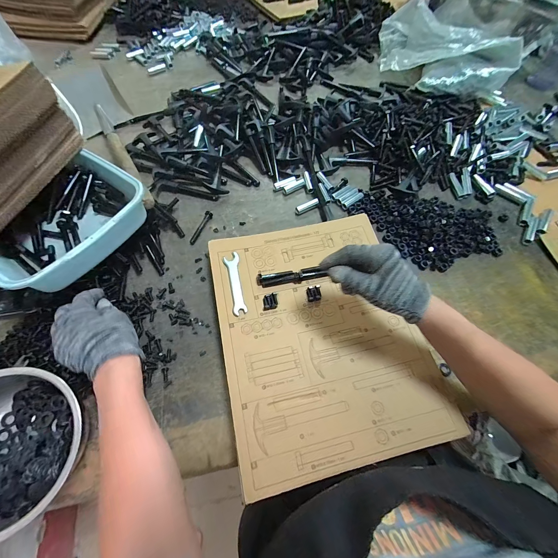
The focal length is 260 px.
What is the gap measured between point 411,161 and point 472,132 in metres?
0.204

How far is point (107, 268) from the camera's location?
458 mm

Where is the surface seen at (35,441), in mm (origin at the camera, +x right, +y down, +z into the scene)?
(-322, 215, 342)

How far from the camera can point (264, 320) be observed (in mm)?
409

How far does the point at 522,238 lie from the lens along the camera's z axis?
527mm

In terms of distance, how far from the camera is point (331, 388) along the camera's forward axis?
0.367m

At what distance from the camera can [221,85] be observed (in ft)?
2.396

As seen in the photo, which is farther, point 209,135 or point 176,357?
point 209,135

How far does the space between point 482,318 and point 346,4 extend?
104.0 cm

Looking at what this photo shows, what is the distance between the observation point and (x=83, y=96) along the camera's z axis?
0.694m

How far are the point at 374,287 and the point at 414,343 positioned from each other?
0.156 m

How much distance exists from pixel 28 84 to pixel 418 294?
2.044 ft

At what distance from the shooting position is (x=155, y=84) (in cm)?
75.4

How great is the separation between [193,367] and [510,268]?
0.602 metres

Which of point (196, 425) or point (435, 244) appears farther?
point (435, 244)

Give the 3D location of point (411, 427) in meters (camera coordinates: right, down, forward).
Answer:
(0.177, 0.198, 0.345)

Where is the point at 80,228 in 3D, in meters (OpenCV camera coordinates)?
(-0.344, -0.087, 0.449)

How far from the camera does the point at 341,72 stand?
2.602ft

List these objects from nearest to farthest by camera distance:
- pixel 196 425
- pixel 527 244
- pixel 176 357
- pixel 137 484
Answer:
1. pixel 137 484
2. pixel 196 425
3. pixel 176 357
4. pixel 527 244

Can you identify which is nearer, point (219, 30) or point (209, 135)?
point (209, 135)

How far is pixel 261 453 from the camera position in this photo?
32.7 cm

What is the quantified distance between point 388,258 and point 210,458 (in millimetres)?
352

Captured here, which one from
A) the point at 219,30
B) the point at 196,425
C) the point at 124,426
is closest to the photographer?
the point at 124,426
